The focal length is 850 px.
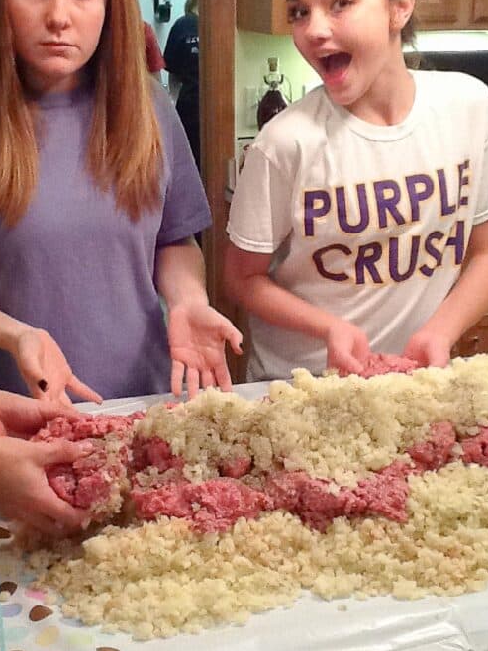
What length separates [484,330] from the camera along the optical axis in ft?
7.65

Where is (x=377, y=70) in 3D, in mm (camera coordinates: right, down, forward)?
(186, -354, 1185)

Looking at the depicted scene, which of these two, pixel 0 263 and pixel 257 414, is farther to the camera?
pixel 0 263

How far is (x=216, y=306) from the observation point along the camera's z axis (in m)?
2.34

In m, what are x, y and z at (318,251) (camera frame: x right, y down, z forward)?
(0.11, -0.10, 1.20)

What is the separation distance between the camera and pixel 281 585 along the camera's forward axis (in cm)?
68

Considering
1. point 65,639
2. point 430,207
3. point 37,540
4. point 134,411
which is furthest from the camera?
point 430,207

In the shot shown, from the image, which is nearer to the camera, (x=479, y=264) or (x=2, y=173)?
(x=2, y=173)

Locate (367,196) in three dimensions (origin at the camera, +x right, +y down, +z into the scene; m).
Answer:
(0.17, -0.18, 1.19)

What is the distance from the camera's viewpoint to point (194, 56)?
2652 millimetres

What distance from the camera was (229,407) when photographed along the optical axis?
32.8 inches

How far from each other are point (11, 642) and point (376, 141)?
2.76 ft

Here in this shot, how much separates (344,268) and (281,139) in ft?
0.66

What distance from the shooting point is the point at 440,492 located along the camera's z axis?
2.45ft

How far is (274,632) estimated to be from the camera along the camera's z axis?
635mm

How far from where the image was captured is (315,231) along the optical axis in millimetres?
1183

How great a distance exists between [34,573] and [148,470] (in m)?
0.14

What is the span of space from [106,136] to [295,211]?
28cm

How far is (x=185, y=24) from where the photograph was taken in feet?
9.30

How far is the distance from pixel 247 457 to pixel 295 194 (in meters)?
0.50

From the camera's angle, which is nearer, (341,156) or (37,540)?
(37,540)

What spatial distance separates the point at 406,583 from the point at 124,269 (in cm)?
66

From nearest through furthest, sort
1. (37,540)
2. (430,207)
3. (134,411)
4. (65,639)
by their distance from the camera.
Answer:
(65,639) → (37,540) → (134,411) → (430,207)
